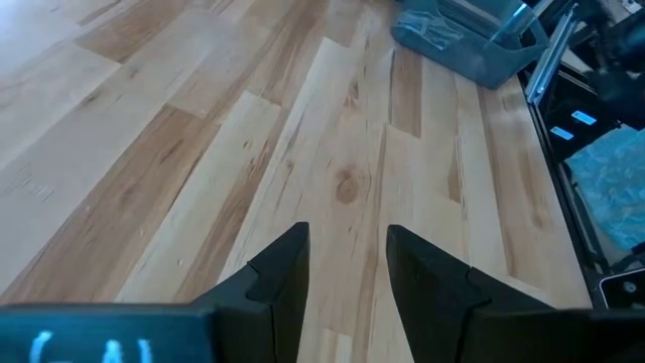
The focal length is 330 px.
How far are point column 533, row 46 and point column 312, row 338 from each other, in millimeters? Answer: 447
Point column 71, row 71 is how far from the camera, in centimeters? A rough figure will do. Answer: 23
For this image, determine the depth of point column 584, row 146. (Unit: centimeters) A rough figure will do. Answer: 65
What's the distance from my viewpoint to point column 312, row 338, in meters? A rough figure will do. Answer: 0.19
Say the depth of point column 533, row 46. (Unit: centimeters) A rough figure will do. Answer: 42
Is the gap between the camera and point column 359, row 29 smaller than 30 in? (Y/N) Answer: Y.
